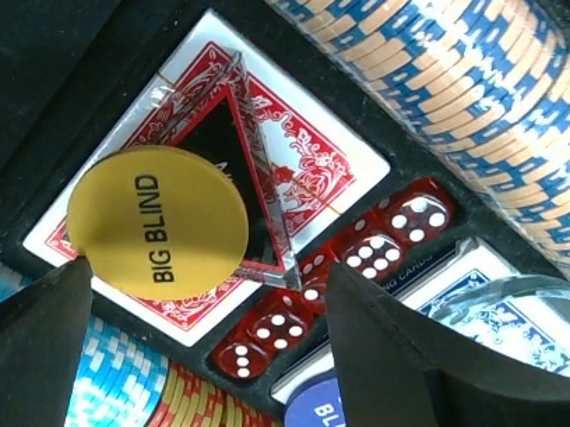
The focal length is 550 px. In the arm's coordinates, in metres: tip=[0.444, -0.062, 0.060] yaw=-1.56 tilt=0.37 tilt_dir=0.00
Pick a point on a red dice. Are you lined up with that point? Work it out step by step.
Red dice: pixel (238, 356)
Spot straight below the gripper: (208, 273)
Gap right in the picture: about 0.008 m
Gap up in the picture: about -0.048 m
Picture right, in the arm's axes = (cos(yaw), sin(yaw)) = (cos(-1.56), sin(-1.56)) = (0.011, -1.000)
Picture up, in the arm's axes = (-sin(yaw), cos(yaw)) = (1.000, 0.011)
Move = gap right * picture right + gap up * picture up = 0.008 * (0.011, -1.000) + (-0.048) * (1.000, 0.011) = (-0.048, -0.009) m
Target = tip + move = (0.444, -0.062) + (-0.048, -0.009) = (0.396, -0.071) m
Distance to move = sqrt((-0.048)^2 + (-0.009)^2) = 0.049 m
Lined up (within 0.02 m)? 0.049 >= 0.02, so no
